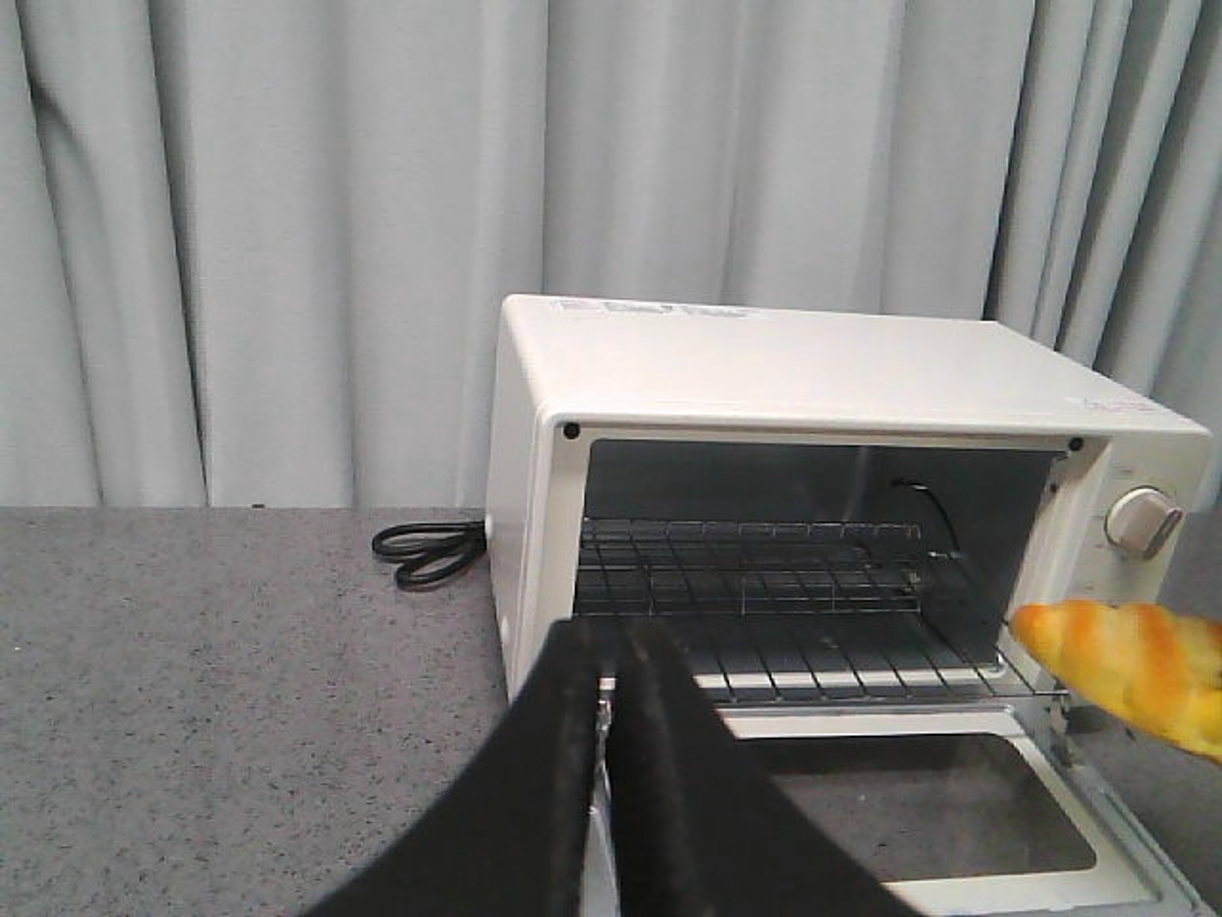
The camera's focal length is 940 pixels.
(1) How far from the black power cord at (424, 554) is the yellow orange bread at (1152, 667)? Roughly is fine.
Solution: 46 cm.
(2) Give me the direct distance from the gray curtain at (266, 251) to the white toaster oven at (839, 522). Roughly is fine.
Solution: 45 cm.
